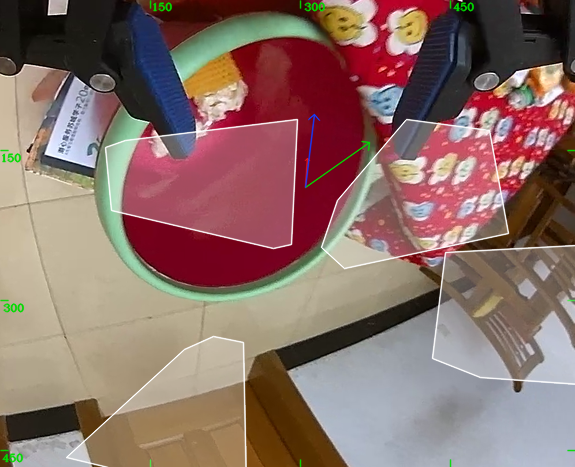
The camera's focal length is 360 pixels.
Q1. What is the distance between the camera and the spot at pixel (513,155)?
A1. 0.40 m

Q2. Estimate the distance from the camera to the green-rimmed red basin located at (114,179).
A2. 0.19 m

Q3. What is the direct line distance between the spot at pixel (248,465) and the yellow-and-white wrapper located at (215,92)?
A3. 1.58 m

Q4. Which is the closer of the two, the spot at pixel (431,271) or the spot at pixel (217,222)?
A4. The spot at pixel (217,222)

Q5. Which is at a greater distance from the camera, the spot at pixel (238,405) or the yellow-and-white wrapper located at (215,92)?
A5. The spot at pixel (238,405)

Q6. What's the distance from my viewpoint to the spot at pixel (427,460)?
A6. 1.36 m

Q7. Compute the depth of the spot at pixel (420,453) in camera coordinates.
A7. 1.39 m

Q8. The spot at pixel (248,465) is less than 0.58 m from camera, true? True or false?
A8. False

